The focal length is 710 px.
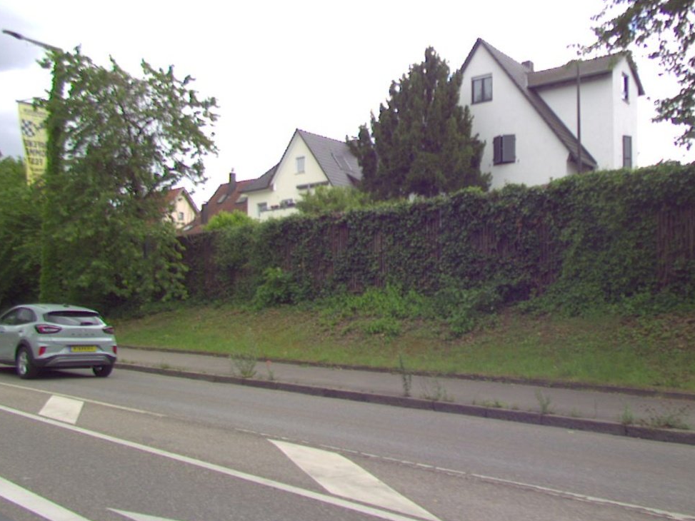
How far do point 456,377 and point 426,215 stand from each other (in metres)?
6.92

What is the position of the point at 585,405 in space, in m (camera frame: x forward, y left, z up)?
(10.44, -3.61, -2.14)

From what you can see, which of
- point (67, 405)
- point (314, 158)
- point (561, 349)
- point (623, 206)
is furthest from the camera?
point (314, 158)

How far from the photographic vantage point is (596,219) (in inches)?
618

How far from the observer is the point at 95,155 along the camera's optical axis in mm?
26166

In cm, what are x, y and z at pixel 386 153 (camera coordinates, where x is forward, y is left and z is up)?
(2995, -168, 436)

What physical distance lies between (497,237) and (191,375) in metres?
8.03

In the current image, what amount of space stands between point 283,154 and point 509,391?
133 feet

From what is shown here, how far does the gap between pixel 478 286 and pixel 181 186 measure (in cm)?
1291

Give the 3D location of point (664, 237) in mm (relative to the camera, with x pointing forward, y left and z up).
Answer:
(14783, -6853, 502)

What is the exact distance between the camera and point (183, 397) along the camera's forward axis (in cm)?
1268

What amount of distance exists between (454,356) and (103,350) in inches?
283

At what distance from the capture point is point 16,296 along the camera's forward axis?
123 feet

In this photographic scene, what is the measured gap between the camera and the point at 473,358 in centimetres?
1516

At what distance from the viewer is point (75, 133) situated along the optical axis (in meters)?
26.7

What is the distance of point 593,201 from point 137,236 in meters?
15.4

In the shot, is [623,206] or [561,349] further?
[623,206]

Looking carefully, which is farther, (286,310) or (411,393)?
(286,310)

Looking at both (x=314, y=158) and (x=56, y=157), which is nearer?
(x=56, y=157)

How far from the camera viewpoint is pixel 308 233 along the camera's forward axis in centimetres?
2334

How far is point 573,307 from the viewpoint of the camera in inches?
615

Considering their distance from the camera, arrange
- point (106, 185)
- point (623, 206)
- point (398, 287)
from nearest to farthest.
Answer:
1. point (623, 206)
2. point (398, 287)
3. point (106, 185)

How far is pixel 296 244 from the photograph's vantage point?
2385 cm
